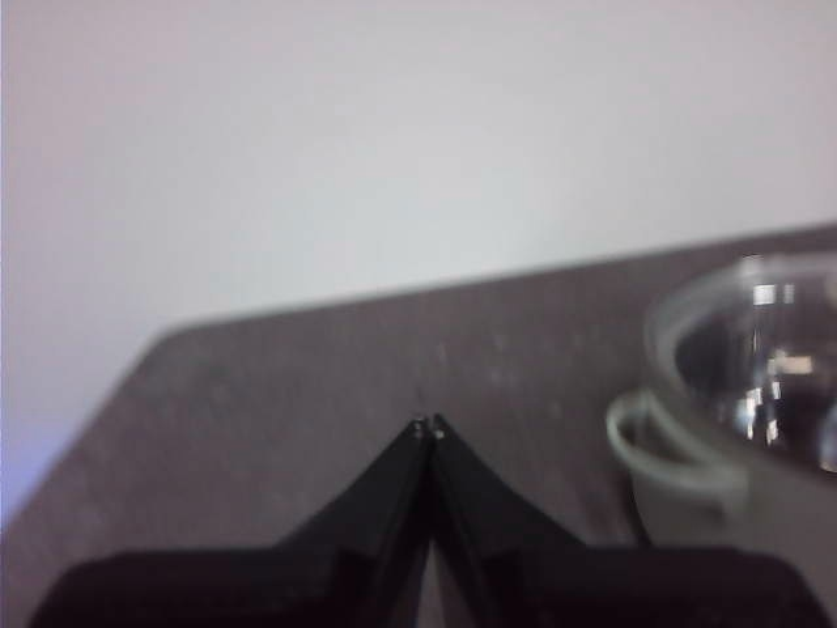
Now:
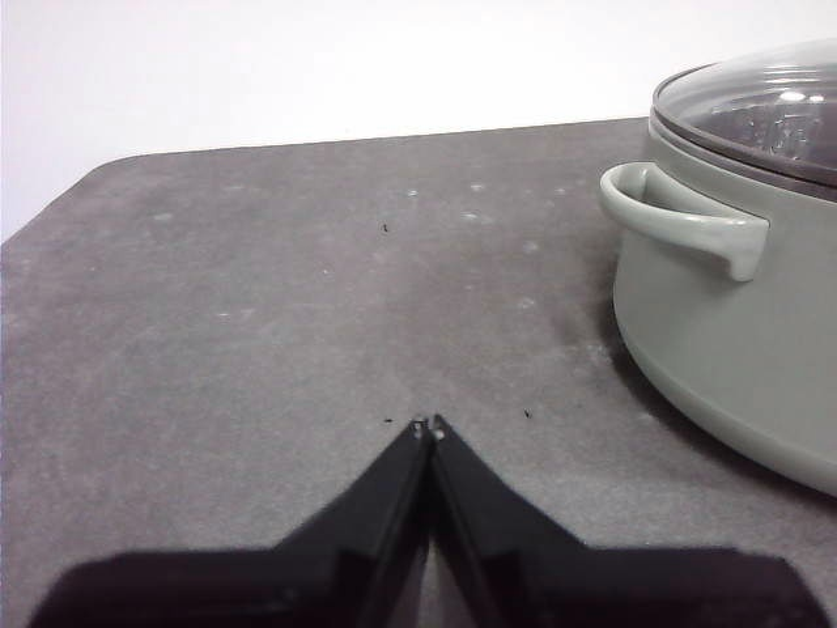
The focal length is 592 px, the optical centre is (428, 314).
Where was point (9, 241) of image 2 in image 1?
[86, 425]
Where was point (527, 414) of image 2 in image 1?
hidden
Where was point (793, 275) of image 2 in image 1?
[774, 517]
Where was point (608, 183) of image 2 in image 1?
[613, 428]
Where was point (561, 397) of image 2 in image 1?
hidden
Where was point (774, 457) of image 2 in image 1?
out of view
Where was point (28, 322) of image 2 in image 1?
[111, 518]
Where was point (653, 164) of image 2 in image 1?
[652, 396]
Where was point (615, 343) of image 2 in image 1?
[639, 522]
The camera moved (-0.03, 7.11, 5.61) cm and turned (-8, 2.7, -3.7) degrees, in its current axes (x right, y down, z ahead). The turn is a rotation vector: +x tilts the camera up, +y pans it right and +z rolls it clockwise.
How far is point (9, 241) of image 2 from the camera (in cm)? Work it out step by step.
Match in image 1: (86, 425)
Lens distortion: small
Corrected for the turn = (86, 425) rotated by (8, -2.7, 3.7) degrees = (49, 320)
Parallax in y = 320 - 241 = 79 px
Pixels from centre = 320 - 314 = 6 px
Depth = (focal length × move down - pixels from centre × move ahead) / parallax = (592 × 7.11 - 6 × 5.61) / 79 = (4209.12 - 33.66) / 79 = 4175.46 / 79 = 52.9 cm
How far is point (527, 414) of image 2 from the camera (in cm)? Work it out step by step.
Match in image 1: hidden, so can't triangulate
Depth ≈ 31.0 cm
